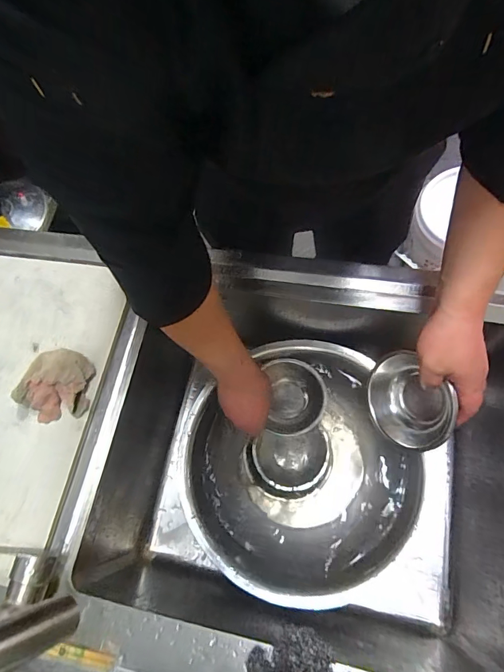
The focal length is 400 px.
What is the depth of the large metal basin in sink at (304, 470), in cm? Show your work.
Opposite edges: (302, 341), (302, 598)
Physical size ≈ 42.9 cm
Apparent size = 598 − 341 = 257 px
Distance from the camera = focal length × physical size ÷ apparent size = 400 × 42.9 ÷ 257 = 66.8 cm
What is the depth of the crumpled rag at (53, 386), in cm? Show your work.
Opposite edges: (13, 389), (87, 389)
Physical size ≈ 9.8 cm
Apparent size = 87 − 13 = 74 px
Distance from the camera = focal length × physical size ÷ apparent size = 400 × 9.8 ÷ 74 = 53.0 cm
